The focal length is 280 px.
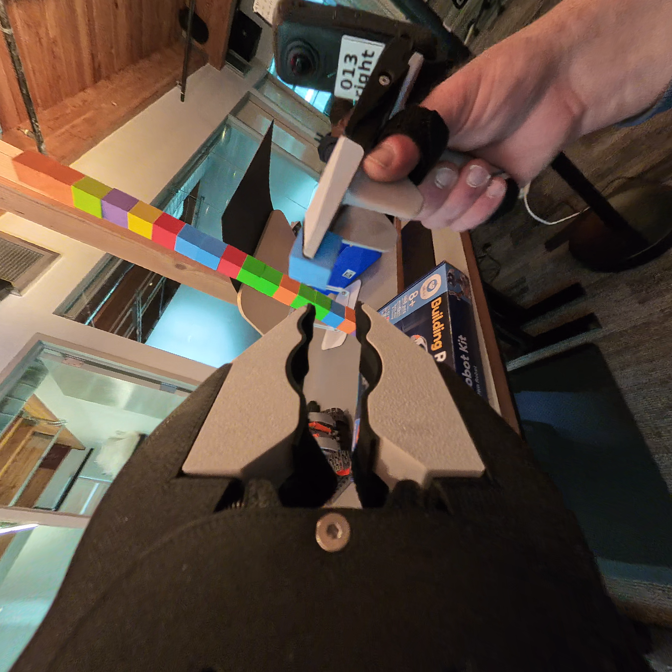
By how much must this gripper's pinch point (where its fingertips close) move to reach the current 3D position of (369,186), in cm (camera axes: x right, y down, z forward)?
(1.9, -7.1, 1.1)

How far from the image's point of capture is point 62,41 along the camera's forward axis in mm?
2392

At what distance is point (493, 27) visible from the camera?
3.19 meters

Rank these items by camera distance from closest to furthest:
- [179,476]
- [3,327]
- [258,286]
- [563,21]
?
[179,476] < [563,21] < [258,286] < [3,327]

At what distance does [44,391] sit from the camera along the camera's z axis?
10.204 feet

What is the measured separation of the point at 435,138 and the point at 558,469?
57.37 inches

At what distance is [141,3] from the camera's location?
307.6 cm

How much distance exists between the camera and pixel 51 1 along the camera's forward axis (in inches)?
85.83

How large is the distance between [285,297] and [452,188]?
0.783ft

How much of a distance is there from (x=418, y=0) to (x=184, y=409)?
1.16 m

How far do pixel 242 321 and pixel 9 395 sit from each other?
1785 millimetres

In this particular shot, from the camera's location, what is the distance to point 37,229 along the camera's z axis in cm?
214.5

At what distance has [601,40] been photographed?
0.478 ft

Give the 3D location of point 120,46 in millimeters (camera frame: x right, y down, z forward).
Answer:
(-2332, -3132, 3053)

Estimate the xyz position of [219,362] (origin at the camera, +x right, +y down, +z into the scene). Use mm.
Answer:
(-1113, 256, 2697)

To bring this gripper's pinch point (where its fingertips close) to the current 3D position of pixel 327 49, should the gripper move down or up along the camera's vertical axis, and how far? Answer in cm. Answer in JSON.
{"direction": "up", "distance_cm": 18.1}

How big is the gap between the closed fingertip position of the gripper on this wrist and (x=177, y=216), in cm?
471.1

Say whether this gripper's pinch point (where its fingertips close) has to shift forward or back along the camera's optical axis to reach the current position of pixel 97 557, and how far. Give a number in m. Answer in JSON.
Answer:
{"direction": "back", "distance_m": 0.102}

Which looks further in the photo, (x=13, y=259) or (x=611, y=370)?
(x=13, y=259)

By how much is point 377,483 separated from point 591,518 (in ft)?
4.04

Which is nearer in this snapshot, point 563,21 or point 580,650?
point 580,650

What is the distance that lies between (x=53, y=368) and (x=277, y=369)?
9.435 feet

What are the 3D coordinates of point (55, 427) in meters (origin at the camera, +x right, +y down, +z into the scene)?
(-4.551, 1.477, 4.568)

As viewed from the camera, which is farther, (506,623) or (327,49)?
(327,49)

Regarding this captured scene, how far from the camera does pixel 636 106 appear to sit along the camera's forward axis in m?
0.16

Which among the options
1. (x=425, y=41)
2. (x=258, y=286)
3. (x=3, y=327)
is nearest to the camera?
(x=425, y=41)

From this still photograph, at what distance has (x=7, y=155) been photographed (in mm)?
1039
